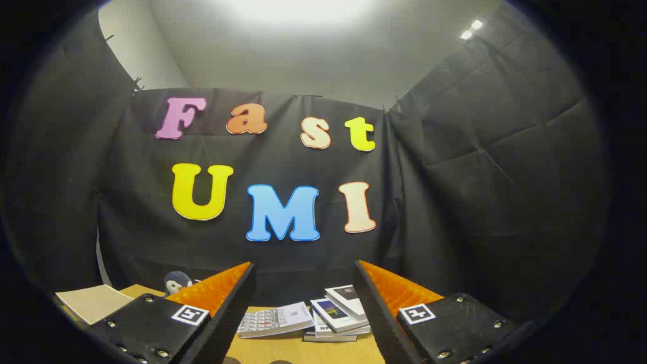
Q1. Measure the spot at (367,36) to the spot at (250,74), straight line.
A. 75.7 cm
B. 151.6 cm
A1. B

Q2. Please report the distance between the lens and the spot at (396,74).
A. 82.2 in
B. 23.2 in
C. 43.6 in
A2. A

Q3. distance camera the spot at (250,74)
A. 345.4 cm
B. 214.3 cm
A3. B

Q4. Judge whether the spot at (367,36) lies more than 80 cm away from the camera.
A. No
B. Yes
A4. B

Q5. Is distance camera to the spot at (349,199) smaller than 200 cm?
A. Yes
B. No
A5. A

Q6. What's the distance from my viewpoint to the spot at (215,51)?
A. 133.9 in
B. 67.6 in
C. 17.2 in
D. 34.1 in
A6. B

